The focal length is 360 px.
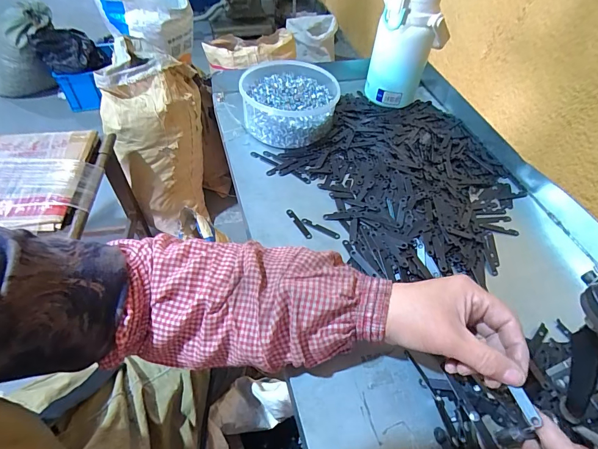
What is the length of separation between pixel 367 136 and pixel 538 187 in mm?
252

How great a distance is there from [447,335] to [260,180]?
1.030 feet

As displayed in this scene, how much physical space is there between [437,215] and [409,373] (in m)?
0.197

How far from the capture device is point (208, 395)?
602 millimetres

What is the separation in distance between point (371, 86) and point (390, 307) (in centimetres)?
49.0

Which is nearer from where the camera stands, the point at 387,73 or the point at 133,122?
the point at 387,73

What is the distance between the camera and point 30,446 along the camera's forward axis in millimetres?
242

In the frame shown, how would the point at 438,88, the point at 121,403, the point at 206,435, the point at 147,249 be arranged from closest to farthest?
the point at 147,249 → the point at 121,403 → the point at 206,435 → the point at 438,88

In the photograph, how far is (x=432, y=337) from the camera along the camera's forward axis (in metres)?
0.280

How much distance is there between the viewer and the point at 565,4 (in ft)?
3.680

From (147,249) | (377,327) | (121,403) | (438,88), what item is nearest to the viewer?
(377,327)

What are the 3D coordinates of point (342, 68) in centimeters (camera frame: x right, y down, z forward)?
(8.3, -30.2, 69.2)

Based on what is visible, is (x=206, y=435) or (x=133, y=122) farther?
(x=133, y=122)

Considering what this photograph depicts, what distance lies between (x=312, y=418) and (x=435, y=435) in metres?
0.106

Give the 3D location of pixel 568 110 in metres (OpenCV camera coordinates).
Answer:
(0.889, -0.375, 1.182)

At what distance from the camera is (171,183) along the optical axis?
4.172 feet

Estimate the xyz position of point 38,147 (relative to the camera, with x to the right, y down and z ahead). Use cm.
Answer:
(-70.1, -20.6, 96.6)

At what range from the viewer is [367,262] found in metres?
0.412

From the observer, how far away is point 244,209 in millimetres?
462

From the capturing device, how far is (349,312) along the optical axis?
29.4 centimetres

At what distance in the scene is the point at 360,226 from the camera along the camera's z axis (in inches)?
17.41

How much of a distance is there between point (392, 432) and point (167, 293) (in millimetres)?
226

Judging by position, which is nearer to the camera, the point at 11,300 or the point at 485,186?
the point at 11,300
